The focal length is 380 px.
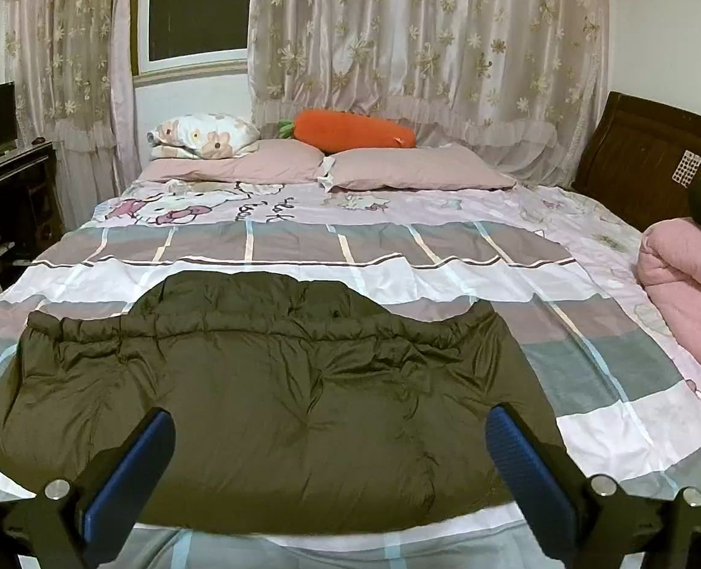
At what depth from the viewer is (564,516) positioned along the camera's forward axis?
59mm

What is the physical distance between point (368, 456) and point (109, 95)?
1717mm

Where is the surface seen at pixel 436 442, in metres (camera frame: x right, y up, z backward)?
(0.073, -0.130, -0.285)

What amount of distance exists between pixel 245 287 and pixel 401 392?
192 mm

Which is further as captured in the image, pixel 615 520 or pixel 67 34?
pixel 67 34

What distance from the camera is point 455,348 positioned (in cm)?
37.4

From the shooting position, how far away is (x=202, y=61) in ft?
4.334

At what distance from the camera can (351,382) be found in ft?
1.020

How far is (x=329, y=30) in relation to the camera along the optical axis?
1.222 meters

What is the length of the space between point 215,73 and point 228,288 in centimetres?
136.7

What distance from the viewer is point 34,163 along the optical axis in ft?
3.878

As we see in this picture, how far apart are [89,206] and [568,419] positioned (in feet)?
5.882

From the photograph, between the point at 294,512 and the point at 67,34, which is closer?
the point at 294,512

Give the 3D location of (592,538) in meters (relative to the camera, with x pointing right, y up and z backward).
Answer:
(0.048, -0.048, -0.048)

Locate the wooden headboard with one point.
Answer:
(661,156)

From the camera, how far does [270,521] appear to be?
250 millimetres

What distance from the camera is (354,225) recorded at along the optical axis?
0.897 meters

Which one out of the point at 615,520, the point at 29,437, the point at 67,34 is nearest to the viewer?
the point at 615,520
